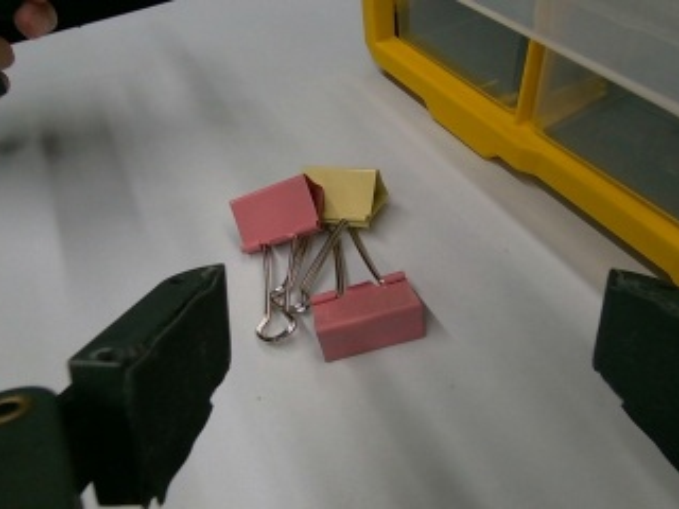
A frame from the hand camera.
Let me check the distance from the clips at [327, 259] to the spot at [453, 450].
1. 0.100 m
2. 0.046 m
1
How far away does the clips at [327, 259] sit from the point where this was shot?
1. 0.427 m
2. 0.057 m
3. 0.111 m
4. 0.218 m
4
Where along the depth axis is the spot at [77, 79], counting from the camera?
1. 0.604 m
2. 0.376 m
2
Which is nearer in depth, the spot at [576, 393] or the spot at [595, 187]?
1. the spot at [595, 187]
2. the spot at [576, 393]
2
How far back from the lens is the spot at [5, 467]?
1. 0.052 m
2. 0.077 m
1
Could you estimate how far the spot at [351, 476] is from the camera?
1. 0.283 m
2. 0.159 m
2
